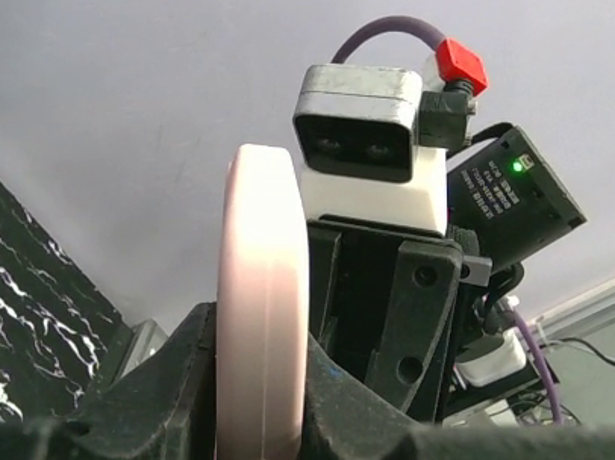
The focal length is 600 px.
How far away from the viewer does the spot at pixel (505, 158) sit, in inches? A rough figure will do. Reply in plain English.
The spot at pixel (505, 158) sits about 11 in away.
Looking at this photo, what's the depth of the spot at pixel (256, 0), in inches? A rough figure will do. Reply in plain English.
Somewhere near 25 in.
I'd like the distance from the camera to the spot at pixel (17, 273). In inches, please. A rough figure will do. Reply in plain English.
Estimated at 25 in.
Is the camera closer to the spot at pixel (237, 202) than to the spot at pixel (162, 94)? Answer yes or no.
Yes
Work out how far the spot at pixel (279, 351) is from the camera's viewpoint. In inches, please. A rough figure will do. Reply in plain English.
Somewhere near 3 in.
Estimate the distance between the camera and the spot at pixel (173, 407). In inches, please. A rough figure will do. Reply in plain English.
The spot at pixel (173, 407) sits about 3 in away.
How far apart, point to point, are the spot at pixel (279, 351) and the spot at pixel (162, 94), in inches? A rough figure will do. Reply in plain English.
Around 25 in.
